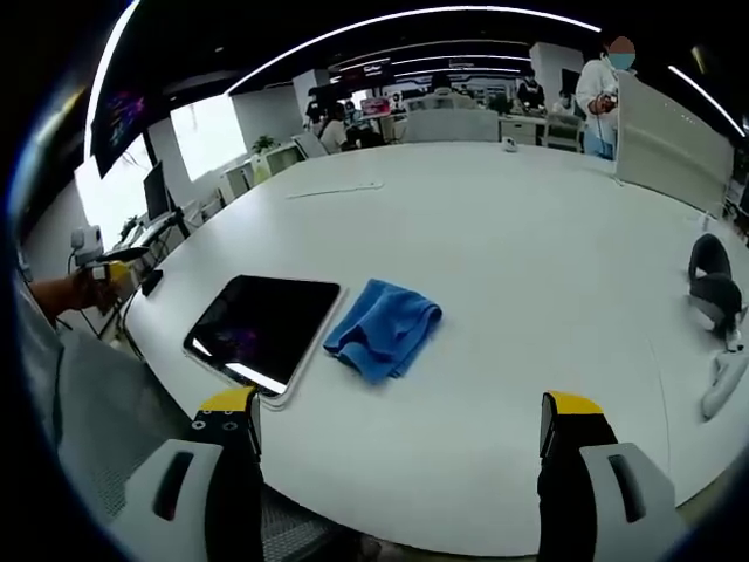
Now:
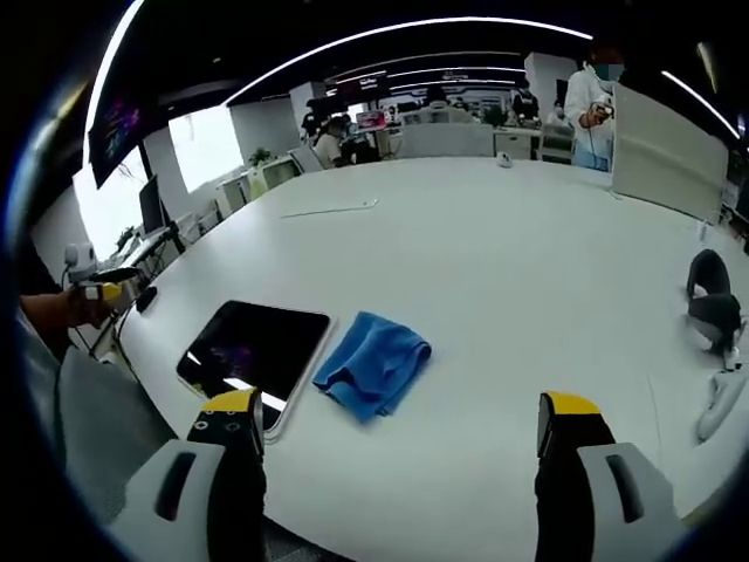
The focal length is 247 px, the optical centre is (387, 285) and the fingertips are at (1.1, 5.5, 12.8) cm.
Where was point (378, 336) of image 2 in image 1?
[390, 300]
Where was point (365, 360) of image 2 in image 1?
[377, 321]
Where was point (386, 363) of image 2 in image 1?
[398, 325]
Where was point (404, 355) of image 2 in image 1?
[415, 318]
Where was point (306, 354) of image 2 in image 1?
[315, 322]
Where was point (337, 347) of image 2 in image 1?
[349, 311]
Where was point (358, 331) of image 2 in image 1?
[369, 296]
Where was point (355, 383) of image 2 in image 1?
[367, 343]
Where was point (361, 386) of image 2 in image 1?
[373, 347]
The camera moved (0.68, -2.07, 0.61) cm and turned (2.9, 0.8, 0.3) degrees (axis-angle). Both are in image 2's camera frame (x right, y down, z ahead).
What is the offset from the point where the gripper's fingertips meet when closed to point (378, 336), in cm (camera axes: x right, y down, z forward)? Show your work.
Same point in image 1: (390, 300)
Lens distortion: small
Corrected for the turn = (390, 300) rotated by (-2.9, -0.8, -0.3) degrees = (387, 313)
Parallax in y = 313 - 336 = -23 px
Pixels from centre = 313 - 285 = 28 px
Depth = (focal length * move down - pixels from centre * move ahead) / parallax = (247 * (-2.07) - 28 * 0.61) / (-23) = (-511.29 - 17.08) / (-23) = -528.37 / (-23) = 23.0 cm
Right of the camera ~ -0.8 cm
Down from the camera ~ 4.9 cm
From the fingertips = (right, down, depth) - fingertips = (-0.8, 4.9, 23.0) - (1.1, 5.5, 12.8) = (-1.9, -0.6, 10.2) cm
If I closed now, would that point be between the fingertips? no
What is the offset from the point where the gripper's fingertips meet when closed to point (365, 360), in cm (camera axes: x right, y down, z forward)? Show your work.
Same point in image 1: (377, 321)
Lens distortion: small
Corrected for the turn = (377, 321) rotated by (-2.9, -0.8, -0.3) degrees = (374, 334)
Parallax in y = 334 - 360 = -26 px
Pixels from centre = 334 - 285 = 49 px
Depth = (focal length * move down - pixels from centre * move ahead) / parallax = (247 * (-2.07) - 49 * 0.61) / (-26) = (-511.29 - 29.89) / (-26) = -541.18 / (-26) = 20.8 cm
Right of the camera ~ -1.9 cm
Down from the camera ~ 6.5 cm
From the fingertips = (right, down, depth) - fingertips = (-1.9, 6.5, 20.8) - (1.1, 5.5, 12.8) = (-3.0, 1.0, 8.0) cm
If I closed now, would that point be between the fingertips? no
